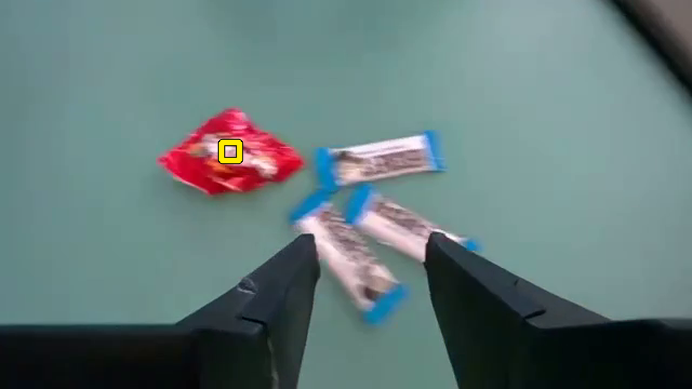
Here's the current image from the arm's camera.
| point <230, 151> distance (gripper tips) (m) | 0.170 |
